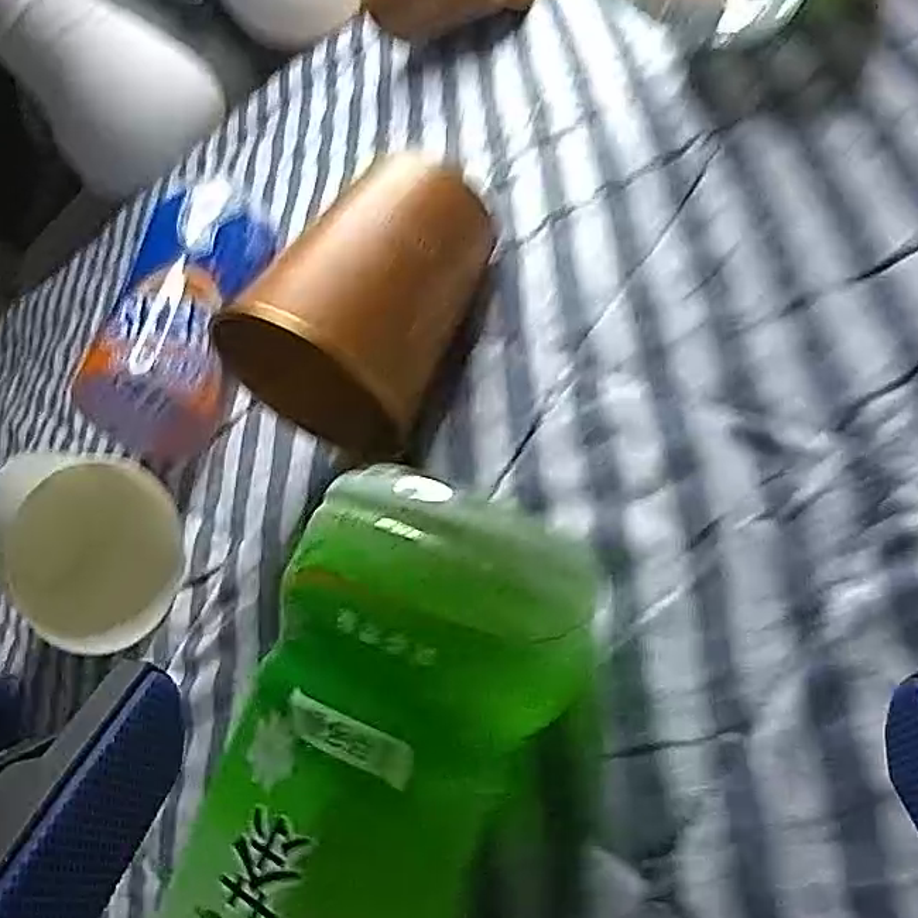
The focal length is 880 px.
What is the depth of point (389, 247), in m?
0.26
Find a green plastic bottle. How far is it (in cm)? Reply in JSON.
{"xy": [437, 612], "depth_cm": 15.7}
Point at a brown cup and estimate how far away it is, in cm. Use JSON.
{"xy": [342, 331], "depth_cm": 23.8}
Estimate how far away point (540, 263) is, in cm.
28.8
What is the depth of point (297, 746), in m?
0.15
